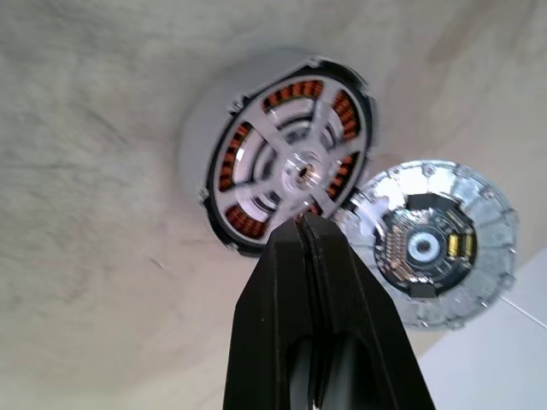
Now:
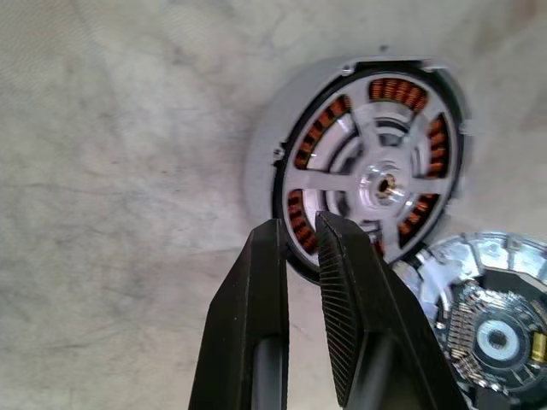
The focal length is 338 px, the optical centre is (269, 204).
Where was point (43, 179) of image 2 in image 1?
out of view
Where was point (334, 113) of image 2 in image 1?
moved
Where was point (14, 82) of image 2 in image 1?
out of view
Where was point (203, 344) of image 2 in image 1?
on the gripper
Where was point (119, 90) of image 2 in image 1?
out of view
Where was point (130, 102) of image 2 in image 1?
out of view
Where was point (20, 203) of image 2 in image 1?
out of view
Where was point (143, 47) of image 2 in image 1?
out of view
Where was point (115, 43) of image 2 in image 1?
out of view
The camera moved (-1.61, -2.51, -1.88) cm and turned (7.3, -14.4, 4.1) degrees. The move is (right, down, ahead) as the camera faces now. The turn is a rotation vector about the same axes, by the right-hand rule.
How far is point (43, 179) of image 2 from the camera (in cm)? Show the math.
In image 1: out of view, so can't triangulate
Depth ≈ 13.0 cm
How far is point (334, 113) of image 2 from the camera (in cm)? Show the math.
In image 1: it moved, so can't triangulate
Depth ≈ 12.8 cm
